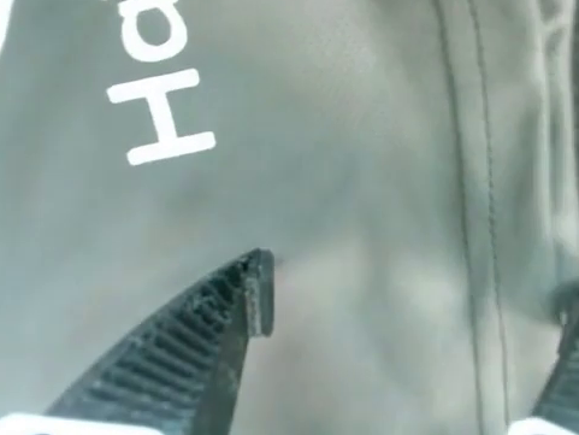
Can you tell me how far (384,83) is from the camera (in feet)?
0.399

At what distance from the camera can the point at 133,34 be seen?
129 millimetres

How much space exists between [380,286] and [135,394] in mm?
63

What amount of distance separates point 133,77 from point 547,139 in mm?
97

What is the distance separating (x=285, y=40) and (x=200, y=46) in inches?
0.81

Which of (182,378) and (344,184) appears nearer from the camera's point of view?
(182,378)

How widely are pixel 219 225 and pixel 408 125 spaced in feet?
0.170

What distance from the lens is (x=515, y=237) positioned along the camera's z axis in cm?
12.3

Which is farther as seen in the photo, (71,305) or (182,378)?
(71,305)

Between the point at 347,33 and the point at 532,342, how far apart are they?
0.276 feet

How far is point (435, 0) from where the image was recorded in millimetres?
116

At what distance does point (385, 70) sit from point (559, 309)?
0.068 m

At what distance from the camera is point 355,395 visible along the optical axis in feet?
0.451

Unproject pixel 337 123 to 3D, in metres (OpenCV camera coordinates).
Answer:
(0.011, -0.022, 0.126)

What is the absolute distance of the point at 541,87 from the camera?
11.5cm

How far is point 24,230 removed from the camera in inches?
5.56

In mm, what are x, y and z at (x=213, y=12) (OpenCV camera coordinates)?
(-18, -48, 127)

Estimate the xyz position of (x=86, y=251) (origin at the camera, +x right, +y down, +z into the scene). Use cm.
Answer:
(-5.1, 0.8, 14.1)

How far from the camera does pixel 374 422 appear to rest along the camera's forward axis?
0.138 meters

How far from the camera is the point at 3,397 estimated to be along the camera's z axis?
0.487 ft

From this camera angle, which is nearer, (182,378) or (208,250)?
(182,378)
